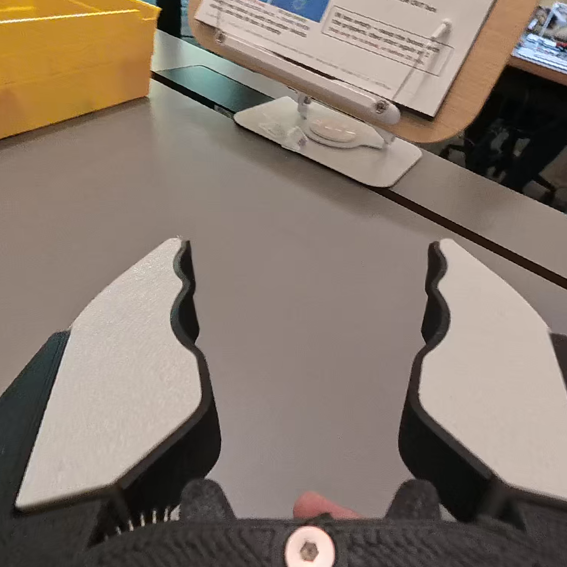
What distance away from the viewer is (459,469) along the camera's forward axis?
66mm

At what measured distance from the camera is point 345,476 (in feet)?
0.751

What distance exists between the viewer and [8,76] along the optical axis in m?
0.376

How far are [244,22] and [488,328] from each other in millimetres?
450

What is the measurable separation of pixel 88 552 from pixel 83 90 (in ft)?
1.642

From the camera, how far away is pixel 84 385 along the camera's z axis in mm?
80

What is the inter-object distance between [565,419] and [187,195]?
37.0 centimetres

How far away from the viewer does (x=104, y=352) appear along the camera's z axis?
0.087 metres

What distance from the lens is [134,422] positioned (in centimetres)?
7.3

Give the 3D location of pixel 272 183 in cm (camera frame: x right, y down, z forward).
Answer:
(-1.0, -10.9, 43.9)

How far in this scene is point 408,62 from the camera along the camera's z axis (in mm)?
366

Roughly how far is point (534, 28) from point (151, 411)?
6.365 feet

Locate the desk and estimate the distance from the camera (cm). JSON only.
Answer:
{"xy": [28, 224], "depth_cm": 33.1}

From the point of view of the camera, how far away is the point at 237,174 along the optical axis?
44.0 cm

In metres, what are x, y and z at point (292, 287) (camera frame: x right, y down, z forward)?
(0.009, 0.002, 0.329)
